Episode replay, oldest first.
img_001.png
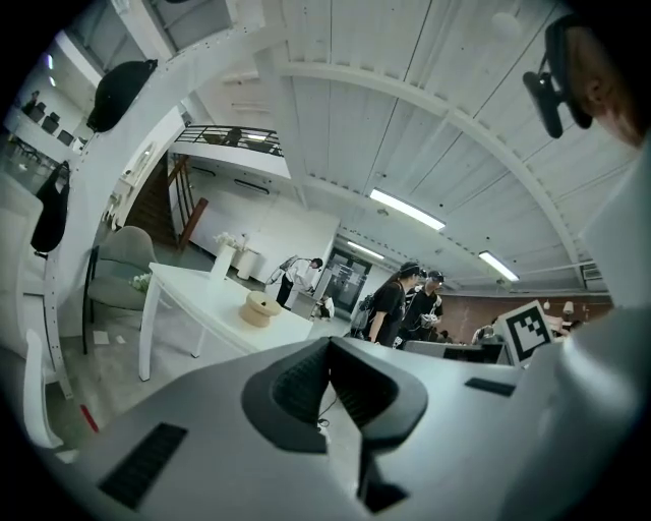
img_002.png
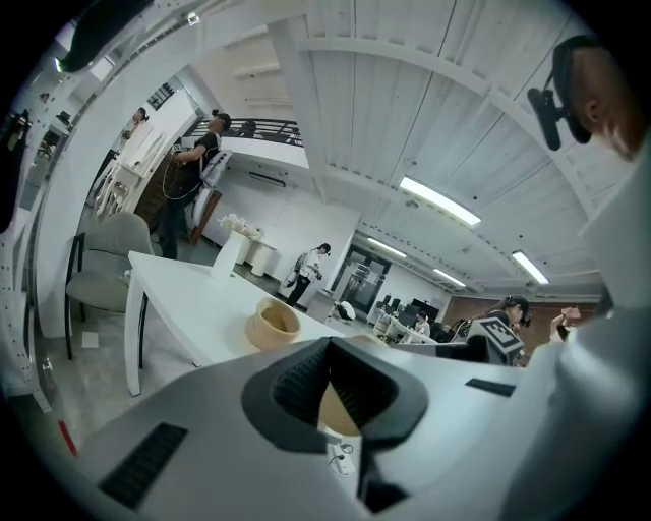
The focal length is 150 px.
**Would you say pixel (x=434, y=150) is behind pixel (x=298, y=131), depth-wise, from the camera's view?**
No.

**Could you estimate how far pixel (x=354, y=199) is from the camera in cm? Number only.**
330

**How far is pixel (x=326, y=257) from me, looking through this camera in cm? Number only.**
356

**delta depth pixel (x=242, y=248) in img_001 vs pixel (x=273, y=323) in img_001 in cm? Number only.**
22

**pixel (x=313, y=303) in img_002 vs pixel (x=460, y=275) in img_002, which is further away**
pixel (x=460, y=275) in img_002

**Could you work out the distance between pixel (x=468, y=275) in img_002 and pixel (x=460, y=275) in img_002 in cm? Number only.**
28

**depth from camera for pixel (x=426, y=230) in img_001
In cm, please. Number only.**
271

